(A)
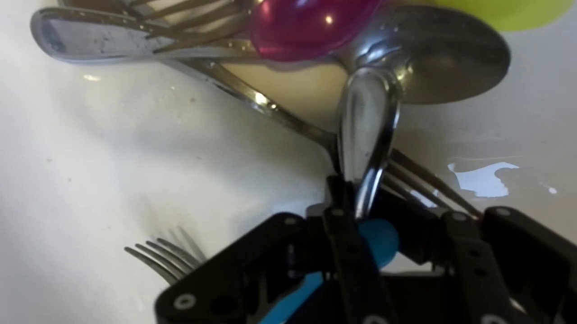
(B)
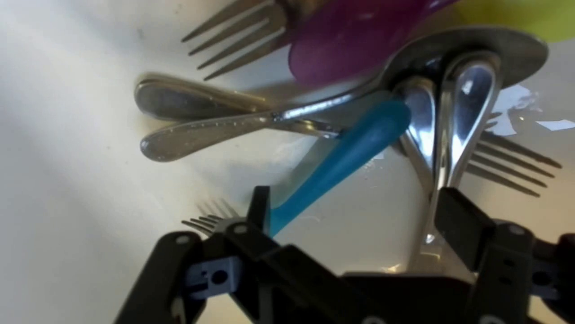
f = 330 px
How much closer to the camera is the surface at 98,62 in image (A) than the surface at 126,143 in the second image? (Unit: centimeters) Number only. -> 4.0
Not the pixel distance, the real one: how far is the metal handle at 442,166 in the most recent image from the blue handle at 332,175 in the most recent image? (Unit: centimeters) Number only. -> 5.6
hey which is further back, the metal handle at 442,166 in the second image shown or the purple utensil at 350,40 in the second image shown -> metal handle
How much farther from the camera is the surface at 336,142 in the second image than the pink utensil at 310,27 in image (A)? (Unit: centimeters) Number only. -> 5.5
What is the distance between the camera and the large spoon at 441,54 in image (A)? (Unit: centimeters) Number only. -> 13.9
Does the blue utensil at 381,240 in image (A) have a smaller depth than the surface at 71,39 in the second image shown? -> Yep
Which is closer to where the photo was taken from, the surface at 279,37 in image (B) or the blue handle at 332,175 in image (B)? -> surface at 279,37 in image (B)
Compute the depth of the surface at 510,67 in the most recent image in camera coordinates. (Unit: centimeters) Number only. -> 14.5
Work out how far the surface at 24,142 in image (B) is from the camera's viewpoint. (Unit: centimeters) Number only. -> 17.3
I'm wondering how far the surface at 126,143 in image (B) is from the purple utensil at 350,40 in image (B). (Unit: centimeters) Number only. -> 14.0
